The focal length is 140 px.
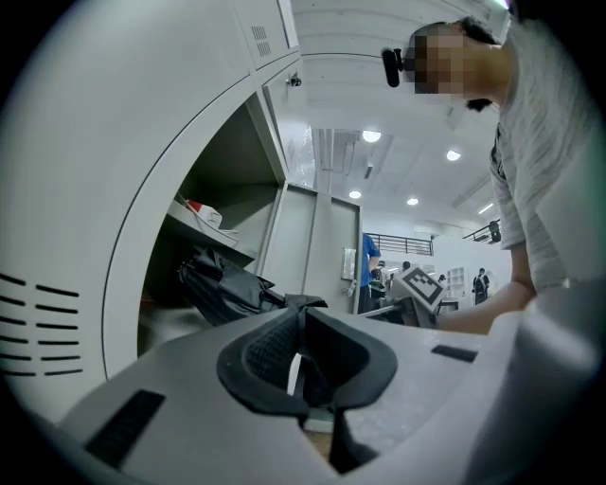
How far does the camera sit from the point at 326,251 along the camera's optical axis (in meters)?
0.382

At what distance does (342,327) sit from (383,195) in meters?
6.093

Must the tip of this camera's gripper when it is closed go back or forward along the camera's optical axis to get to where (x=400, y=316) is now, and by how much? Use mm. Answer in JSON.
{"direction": "forward", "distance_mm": 28}

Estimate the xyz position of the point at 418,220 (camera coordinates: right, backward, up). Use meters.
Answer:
(5.249, -5.458, 0.982)

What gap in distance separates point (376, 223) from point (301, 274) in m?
6.112

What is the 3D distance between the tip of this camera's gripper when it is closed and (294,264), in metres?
0.246

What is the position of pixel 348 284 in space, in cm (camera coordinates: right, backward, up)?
(12.7, -37.6, -11.9)

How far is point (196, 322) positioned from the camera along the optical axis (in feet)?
0.931

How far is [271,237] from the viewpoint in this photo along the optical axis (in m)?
0.357

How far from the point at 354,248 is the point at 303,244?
0.513 ft

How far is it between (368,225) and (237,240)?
6018 millimetres

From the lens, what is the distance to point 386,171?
13.020 feet

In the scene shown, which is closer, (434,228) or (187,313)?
(187,313)

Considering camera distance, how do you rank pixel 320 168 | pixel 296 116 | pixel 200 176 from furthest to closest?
pixel 320 168 → pixel 200 176 → pixel 296 116

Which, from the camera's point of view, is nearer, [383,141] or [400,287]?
[400,287]

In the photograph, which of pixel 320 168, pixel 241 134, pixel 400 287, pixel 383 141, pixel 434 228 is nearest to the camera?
pixel 400 287

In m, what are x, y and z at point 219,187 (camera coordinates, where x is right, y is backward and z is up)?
(-0.328, -0.495, 0.215)

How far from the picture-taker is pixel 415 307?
132 millimetres

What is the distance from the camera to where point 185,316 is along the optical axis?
0.288 m

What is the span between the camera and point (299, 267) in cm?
35.5

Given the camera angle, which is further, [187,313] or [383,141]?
[383,141]

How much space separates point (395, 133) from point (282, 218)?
1.732 metres

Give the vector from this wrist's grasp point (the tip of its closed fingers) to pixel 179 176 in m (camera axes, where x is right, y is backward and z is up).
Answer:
(-0.120, 0.011, 0.112)

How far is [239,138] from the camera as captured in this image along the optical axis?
0.272 m

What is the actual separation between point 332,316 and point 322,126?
5.936 feet

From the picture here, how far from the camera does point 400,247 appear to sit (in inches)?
207.69

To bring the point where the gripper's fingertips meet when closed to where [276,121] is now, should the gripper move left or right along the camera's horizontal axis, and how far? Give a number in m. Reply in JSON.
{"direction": "left", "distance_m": 0.066}
